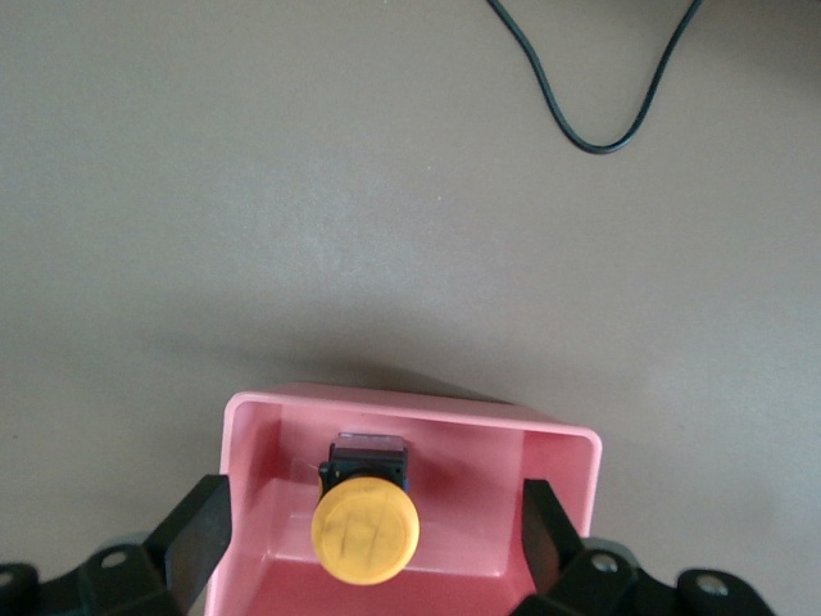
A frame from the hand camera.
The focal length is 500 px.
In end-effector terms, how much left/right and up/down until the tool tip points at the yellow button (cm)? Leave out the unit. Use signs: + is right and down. [-0.6, +1.6]
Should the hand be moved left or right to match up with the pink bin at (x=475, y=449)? right
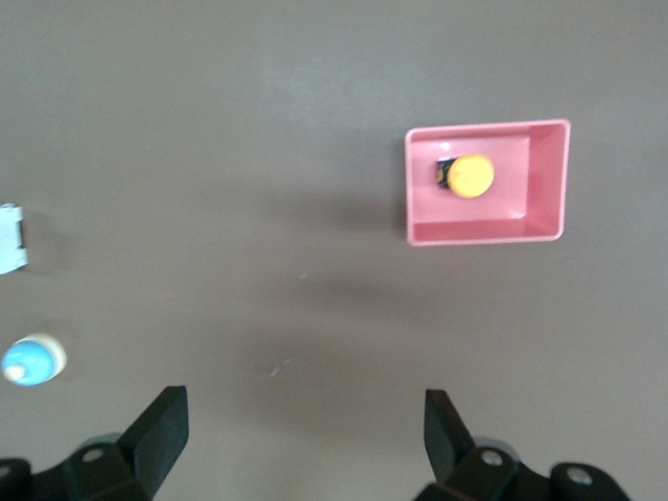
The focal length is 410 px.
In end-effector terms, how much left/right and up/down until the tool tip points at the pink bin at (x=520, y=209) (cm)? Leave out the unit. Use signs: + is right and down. [+21.5, -7.4]
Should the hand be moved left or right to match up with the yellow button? right
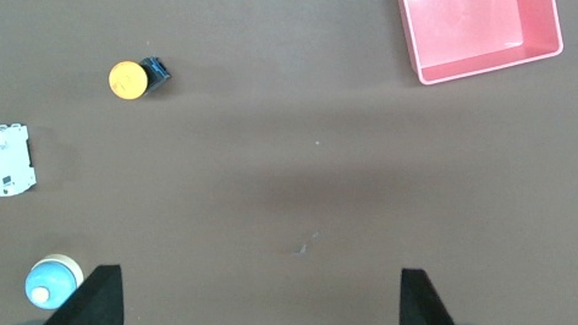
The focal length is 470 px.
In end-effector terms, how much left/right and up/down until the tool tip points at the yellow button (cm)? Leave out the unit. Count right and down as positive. [-15.6, -5.7]
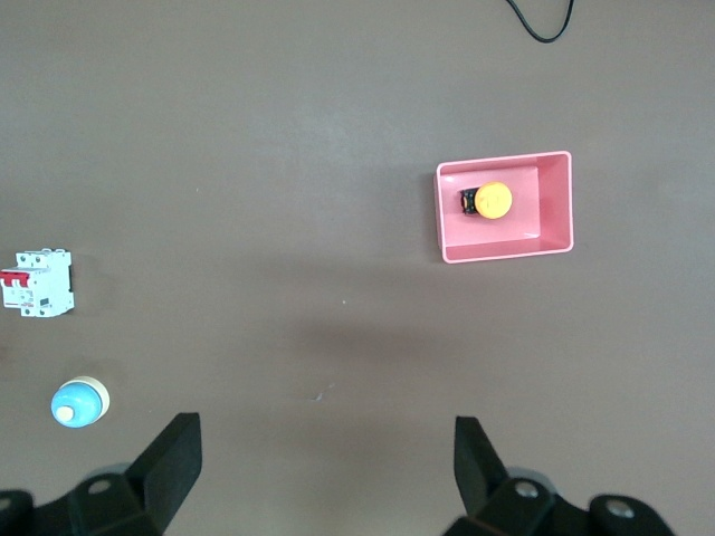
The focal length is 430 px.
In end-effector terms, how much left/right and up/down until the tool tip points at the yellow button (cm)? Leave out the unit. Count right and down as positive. [+15.3, -9.7]
